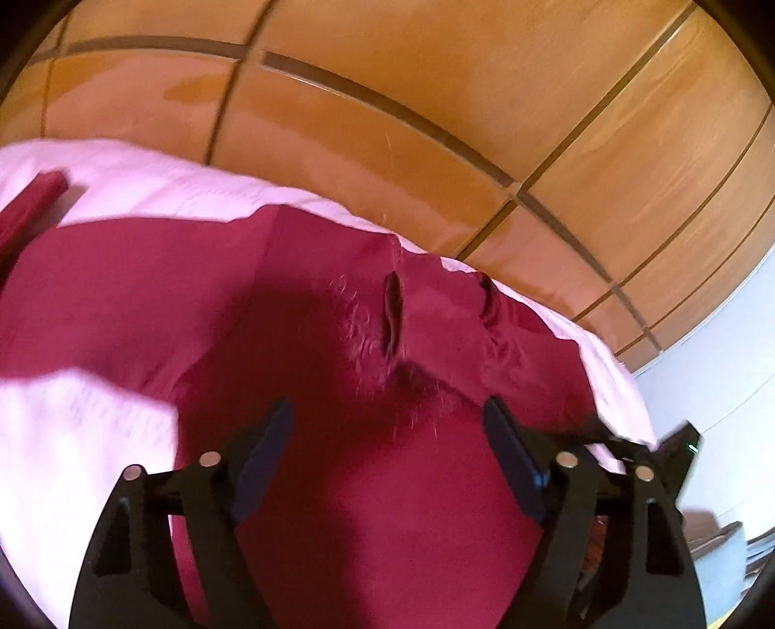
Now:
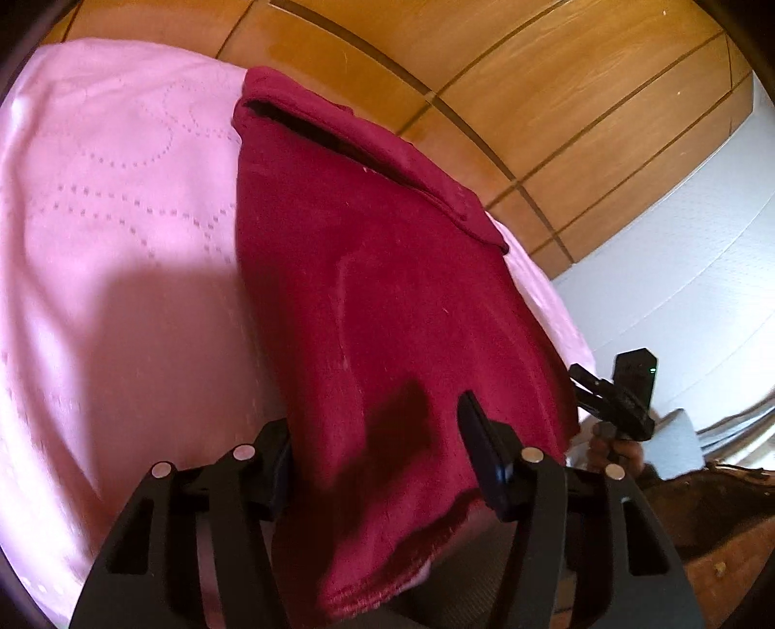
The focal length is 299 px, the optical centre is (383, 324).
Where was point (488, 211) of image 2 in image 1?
[578, 319]
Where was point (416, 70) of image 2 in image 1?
[493, 150]
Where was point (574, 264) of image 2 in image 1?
[661, 353]
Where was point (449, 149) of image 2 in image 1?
[537, 257]
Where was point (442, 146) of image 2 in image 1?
[529, 255]
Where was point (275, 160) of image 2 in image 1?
hidden
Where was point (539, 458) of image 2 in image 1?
on the gripper
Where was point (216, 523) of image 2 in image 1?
on the gripper
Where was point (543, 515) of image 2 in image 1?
on the gripper
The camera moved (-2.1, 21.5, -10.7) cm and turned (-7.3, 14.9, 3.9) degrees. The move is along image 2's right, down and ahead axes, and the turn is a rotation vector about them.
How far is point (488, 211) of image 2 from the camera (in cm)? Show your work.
In image 1: (578, 319)
Lens distortion: too large to triangulate
Depth by eye ≈ 79.7 cm
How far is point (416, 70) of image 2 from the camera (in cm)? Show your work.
In image 1: (493, 150)
Lens distortion: too large to triangulate
Depth by eye ≈ 41.0 cm
